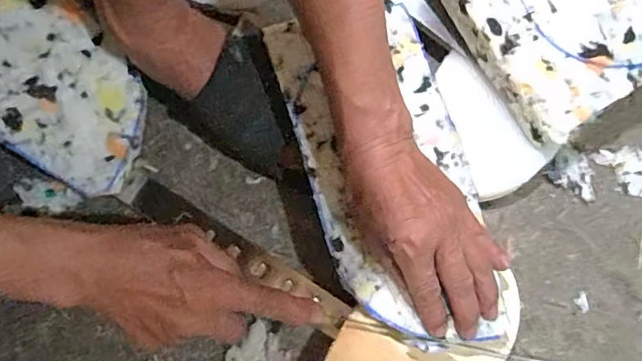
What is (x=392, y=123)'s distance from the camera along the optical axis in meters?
0.36

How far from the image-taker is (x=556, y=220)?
444mm

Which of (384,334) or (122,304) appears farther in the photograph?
(384,334)

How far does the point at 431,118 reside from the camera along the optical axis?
1.361ft

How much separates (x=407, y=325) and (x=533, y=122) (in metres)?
0.20

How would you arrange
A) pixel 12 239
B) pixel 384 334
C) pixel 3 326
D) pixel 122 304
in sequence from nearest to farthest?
pixel 12 239, pixel 122 304, pixel 384 334, pixel 3 326

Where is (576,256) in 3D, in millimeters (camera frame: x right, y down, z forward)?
(222, 66, 432)

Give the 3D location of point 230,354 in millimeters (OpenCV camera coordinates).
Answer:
(-72, 141, 415)

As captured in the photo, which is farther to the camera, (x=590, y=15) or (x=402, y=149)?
(x=590, y=15)

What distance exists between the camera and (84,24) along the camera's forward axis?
0.45 m

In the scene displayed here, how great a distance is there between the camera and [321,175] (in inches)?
16.01

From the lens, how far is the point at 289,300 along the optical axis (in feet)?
1.20

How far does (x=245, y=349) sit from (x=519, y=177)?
27.1 centimetres

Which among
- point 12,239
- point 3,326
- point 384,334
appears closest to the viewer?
point 12,239

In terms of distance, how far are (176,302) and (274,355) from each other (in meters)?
0.11

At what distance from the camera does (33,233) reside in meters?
0.32

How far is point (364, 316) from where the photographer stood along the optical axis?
1.311ft

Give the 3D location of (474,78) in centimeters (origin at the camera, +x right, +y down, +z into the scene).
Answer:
(13.8, -9.0, 46.1)

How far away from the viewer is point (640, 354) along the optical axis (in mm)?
403

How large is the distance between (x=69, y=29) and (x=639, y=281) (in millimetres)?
519

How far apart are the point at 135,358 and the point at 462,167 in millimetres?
306

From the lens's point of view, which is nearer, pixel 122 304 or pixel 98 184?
pixel 122 304

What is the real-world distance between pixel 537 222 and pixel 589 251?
50mm
